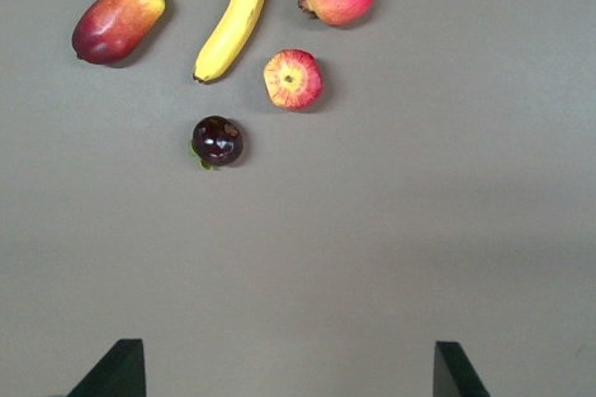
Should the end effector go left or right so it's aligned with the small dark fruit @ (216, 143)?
left
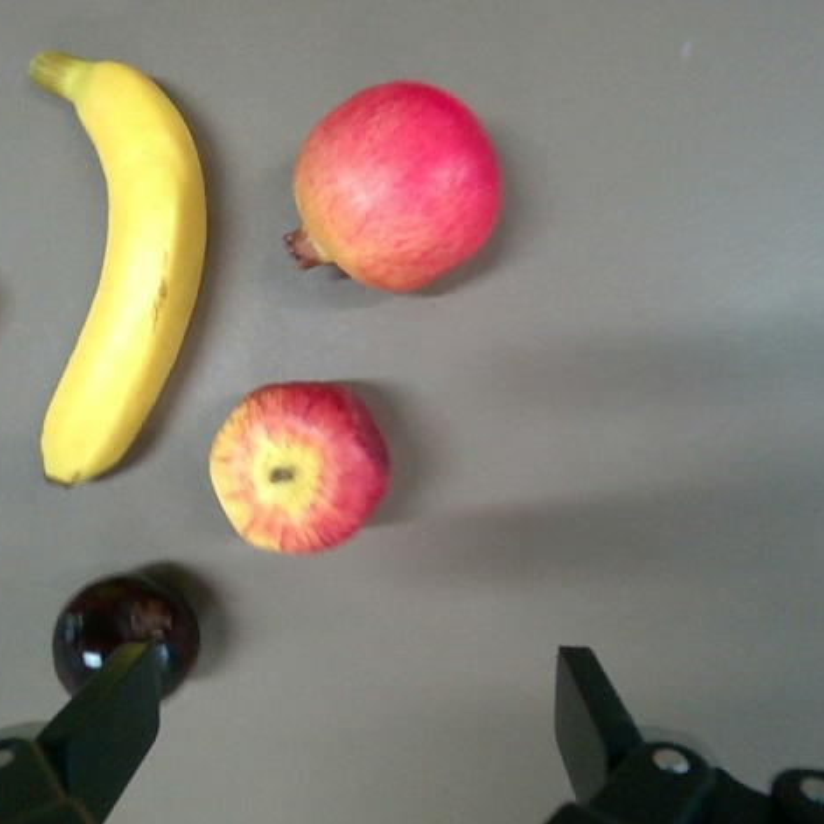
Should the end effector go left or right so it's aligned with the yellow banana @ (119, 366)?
left
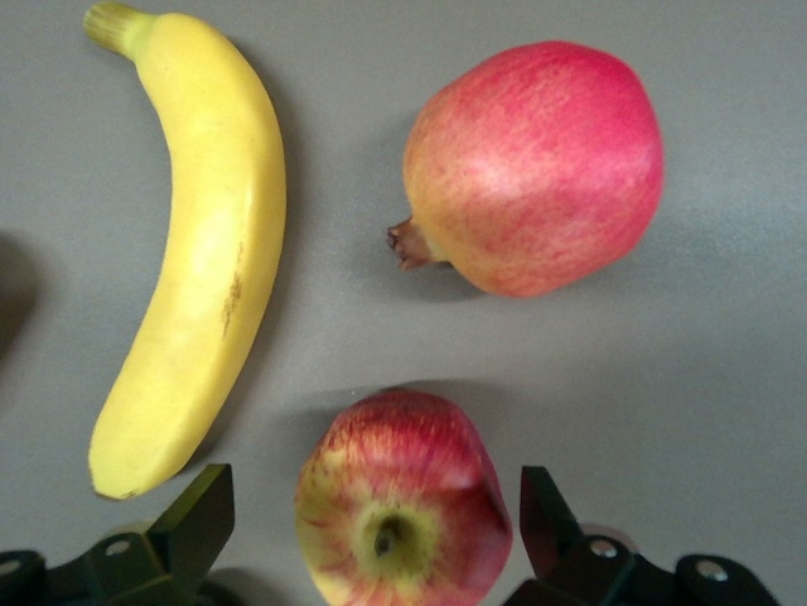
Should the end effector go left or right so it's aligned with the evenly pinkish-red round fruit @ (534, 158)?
right
